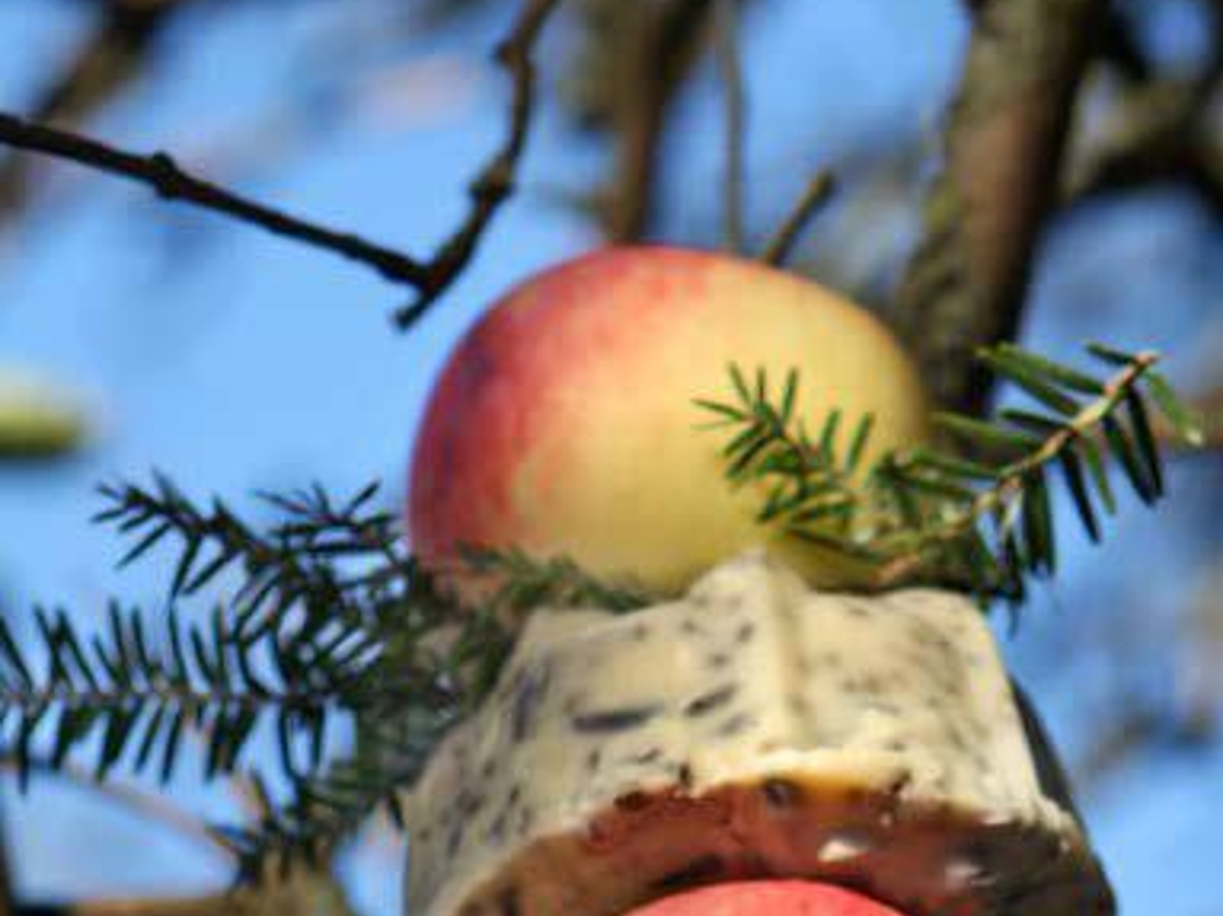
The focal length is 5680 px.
Could you tell me the width of the fir sprig at (x=962, y=470)?
A. 0.9 centimeters
B. 3.3 centimeters
C. 1.7 centimeters
D. 6.5 centimeters
B.
What's the depth of the fir sprig at (x=962, y=470) in this frame?
A. 116.5 centimeters
B. 76.4 centimeters
B.
